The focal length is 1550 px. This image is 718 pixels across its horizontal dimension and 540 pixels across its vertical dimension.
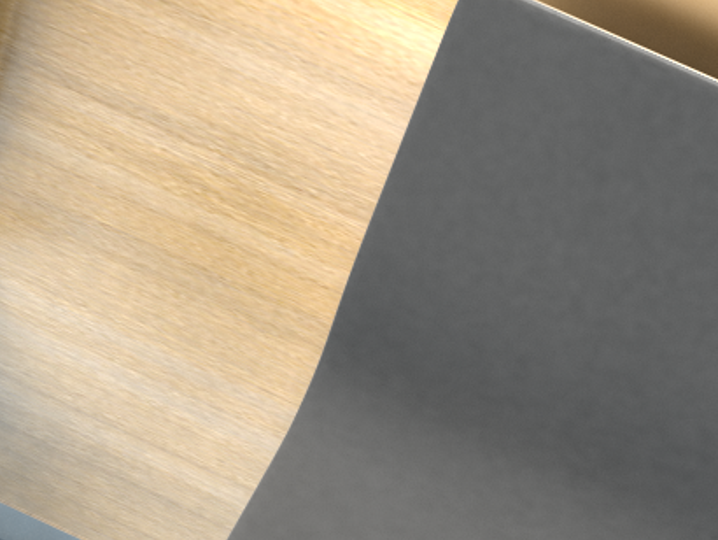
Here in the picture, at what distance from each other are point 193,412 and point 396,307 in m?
0.34

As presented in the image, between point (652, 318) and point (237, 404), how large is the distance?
1.72ft

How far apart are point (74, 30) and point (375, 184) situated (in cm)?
37

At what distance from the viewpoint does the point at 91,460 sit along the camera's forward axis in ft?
6.33

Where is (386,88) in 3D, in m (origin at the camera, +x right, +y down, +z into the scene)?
(0.03, -0.19, 1.64)

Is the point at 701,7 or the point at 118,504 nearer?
the point at 701,7

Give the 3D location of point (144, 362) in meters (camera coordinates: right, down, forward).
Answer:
(-0.25, 0.11, 1.85)

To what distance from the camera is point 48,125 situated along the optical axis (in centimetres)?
177

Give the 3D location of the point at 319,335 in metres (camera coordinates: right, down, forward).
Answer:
(-0.04, 0.08, 1.78)

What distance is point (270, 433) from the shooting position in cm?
185

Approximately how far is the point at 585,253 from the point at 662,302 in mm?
94

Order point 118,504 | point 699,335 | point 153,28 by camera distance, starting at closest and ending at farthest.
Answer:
1. point 699,335
2. point 153,28
3. point 118,504

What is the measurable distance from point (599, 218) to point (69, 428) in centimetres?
74

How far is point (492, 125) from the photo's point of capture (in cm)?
156

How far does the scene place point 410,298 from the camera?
165 centimetres

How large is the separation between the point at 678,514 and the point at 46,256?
785 millimetres

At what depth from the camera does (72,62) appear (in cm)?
173

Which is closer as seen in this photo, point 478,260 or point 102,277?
point 478,260

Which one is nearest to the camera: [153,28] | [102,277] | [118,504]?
[153,28]

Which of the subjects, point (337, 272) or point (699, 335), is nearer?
point (699, 335)

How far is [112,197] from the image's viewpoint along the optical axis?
178 cm

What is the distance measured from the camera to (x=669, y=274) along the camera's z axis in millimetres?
1567

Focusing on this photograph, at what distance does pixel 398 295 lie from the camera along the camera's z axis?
65.2 inches
